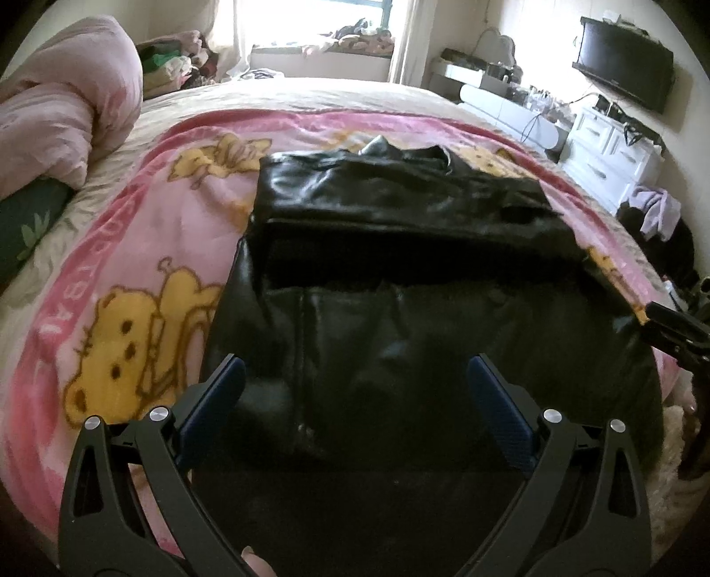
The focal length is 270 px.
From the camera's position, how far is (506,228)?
0.272 m

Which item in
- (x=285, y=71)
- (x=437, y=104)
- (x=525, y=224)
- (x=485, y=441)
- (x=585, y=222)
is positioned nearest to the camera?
(x=485, y=441)

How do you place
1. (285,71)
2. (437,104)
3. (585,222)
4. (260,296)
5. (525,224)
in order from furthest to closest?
1. (285,71)
2. (437,104)
3. (585,222)
4. (525,224)
5. (260,296)

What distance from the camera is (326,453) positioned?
0.122 m

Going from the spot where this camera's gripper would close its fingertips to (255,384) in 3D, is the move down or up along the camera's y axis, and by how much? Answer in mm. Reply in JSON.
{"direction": "down", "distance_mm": 23}

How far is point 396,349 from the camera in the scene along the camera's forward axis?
0.175 m

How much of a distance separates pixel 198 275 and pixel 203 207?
122mm

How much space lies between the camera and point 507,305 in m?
0.221

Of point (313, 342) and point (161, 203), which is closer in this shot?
point (313, 342)

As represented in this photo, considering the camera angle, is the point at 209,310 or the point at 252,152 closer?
the point at 209,310

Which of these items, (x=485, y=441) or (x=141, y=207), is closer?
(x=485, y=441)

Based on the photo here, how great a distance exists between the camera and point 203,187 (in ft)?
1.055

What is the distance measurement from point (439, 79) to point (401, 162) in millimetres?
2842

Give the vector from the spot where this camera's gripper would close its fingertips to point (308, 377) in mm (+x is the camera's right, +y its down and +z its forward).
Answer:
(-27, 20, 22)

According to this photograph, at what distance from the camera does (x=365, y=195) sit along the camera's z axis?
272 mm

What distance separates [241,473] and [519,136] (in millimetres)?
2035

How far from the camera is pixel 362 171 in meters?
0.297

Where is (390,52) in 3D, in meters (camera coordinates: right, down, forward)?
(0.361, -2.320, 2.013)

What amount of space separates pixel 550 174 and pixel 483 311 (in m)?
0.549

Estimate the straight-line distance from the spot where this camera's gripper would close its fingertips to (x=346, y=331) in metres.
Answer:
0.051

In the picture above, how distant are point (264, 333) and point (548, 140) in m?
1.824

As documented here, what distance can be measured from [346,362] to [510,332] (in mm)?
138

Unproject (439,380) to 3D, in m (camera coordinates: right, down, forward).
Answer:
(0.055, 0.062, 0.162)

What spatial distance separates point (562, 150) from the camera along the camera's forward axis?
1143mm

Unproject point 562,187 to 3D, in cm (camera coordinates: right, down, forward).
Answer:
(49.4, -22.6, 48.2)

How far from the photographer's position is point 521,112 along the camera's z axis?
1.314 metres

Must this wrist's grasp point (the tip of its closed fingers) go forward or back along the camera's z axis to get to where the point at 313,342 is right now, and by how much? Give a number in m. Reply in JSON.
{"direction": "forward", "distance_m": 0.041}
